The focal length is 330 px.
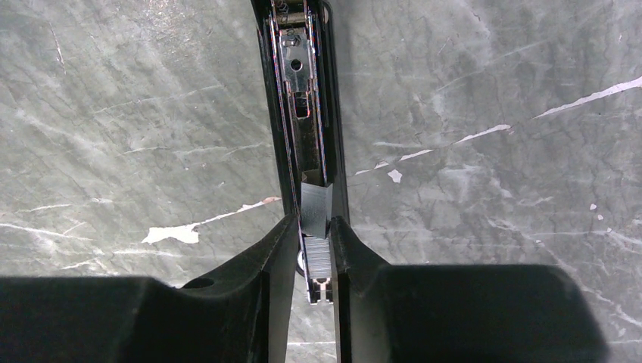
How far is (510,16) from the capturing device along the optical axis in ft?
0.469

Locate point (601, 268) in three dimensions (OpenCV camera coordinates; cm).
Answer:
(18.2, 5.9, 21.6)

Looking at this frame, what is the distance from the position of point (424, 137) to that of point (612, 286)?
18.4 cm

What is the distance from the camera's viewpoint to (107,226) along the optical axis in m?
0.189

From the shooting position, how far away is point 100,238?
0.193m

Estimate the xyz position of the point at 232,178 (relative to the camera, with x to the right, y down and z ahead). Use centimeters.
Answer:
(-5.1, -0.1, 17.6)

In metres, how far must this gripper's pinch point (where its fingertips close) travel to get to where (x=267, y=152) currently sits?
0.046

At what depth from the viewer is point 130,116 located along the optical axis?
15.9 centimetres

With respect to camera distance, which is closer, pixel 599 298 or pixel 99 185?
pixel 99 185

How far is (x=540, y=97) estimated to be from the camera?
16.0cm

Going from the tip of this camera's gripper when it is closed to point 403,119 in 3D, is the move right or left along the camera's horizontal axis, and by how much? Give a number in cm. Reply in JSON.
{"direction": "right", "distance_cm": 4.4}

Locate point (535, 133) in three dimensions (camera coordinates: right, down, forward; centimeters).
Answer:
(10.8, -2.4, 16.9)

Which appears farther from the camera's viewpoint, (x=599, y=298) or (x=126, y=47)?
(x=599, y=298)

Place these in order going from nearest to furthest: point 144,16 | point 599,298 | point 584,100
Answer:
point 144,16 < point 584,100 < point 599,298

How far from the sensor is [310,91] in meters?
0.130

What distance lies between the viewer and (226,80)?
153mm

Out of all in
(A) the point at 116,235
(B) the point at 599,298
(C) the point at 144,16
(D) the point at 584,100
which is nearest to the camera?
(C) the point at 144,16

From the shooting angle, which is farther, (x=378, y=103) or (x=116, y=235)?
(x=116, y=235)

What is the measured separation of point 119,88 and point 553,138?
0.218 metres

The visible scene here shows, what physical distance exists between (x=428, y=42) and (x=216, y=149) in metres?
0.115

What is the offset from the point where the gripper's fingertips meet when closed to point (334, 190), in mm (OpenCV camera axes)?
(9, -14, 12)

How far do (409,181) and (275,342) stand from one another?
0.114 meters

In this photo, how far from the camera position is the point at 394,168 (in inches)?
6.95

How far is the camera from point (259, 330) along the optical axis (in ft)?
0.242

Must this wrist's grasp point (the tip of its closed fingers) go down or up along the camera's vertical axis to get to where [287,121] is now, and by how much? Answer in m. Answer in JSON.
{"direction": "up", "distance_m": 0.043}

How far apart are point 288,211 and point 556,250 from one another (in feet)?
0.570

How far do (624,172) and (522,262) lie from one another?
76mm
